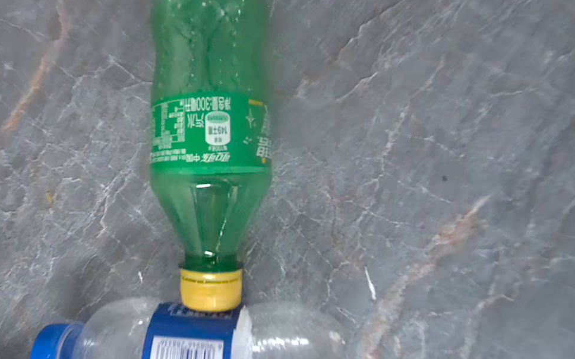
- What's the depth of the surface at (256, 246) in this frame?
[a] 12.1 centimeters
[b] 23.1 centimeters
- [b] 23.1 centimeters
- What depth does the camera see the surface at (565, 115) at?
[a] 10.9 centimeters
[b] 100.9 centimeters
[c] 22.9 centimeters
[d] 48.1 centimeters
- [c] 22.9 centimeters
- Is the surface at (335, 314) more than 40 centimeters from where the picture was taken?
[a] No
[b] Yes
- [a] No
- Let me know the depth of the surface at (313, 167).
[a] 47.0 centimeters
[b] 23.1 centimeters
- [b] 23.1 centimeters
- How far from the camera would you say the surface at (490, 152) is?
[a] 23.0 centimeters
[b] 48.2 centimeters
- [a] 23.0 centimeters
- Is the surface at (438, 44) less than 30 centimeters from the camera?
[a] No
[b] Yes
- [b] Yes
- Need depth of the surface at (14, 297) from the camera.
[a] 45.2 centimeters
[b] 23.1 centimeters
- [b] 23.1 centimeters
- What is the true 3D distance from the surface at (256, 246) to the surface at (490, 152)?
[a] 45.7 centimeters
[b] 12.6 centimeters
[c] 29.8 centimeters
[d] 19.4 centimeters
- [b] 12.6 centimeters
